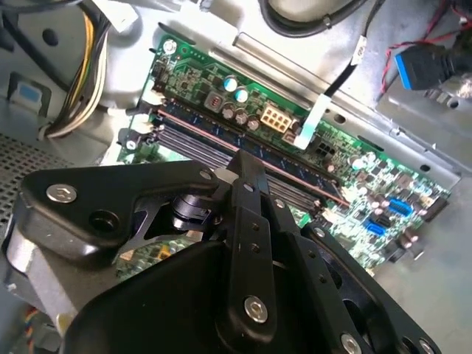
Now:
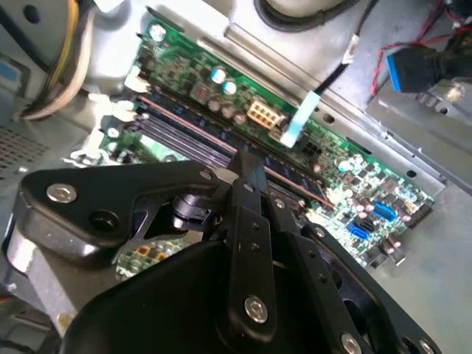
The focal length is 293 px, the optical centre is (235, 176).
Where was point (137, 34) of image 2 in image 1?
[150, 49]
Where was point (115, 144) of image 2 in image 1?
[133, 155]
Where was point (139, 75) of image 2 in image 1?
[153, 88]
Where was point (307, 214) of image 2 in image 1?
[323, 214]
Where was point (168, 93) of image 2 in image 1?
[182, 104]
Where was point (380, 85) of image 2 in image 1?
[390, 82]
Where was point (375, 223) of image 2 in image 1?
[390, 218]
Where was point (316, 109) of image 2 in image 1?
[327, 110]
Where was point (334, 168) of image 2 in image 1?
[347, 167]
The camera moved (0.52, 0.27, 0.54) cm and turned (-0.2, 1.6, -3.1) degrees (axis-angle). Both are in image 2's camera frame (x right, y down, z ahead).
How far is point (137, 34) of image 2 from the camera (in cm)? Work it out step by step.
Match in image 1: (150, 49)
Lens distortion: small
Without the rotation = (150, 49) rotated by (0.2, -1.6, 3.1) degrees = (148, 42)
Disparity in x = 148 - 137 = 11 px
Pixels from centre = 148 - 235 = -87 px
Depth = (focal length * move right - pixels from centre * move ahead) / disparity = (293 * 0.52 - (-87) * 0.54) / 11 = (152.36 - (-46.98)) / 11 = 199.34 / 11 = 18.1 cm
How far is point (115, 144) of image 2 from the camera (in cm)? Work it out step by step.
Match in image 1: (133, 155)
Lens distortion: small
Without the rotation = (133, 155) rotated by (0.2, -1.6, 3.1) degrees = (125, 148)
Disparity in x = 125 - 115 = 10 px
Pixels from centre = 125 - 235 = -110 px
Depth = (focal length * move right - pixels from centre * move ahead) / disparity = (293 * 0.52 - (-110) * 0.54) / 10 = (152.36 - (-59.4)) / 10 = 211.76 / 10 = 21.2 cm
